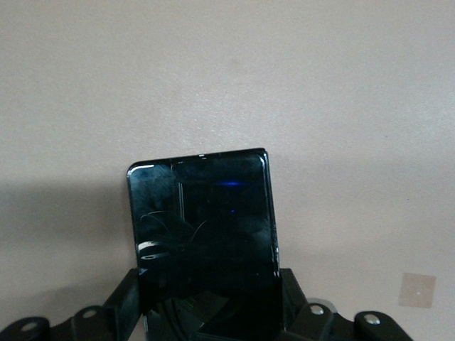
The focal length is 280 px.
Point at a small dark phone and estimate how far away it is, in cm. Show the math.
Pixel: (202, 207)
Edge pixels: (137, 256), (276, 241)
Apparent span = sqrt((276 - 137)**2 + (256 - 241)**2) = 140 px
Real span ~ 7.0 cm
Depth = focal length * real span / apparent span = 280 * 7.0 / 140 = 14.0 cm
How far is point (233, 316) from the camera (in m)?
0.137
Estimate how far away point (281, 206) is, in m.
0.168
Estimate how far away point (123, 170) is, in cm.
14.7
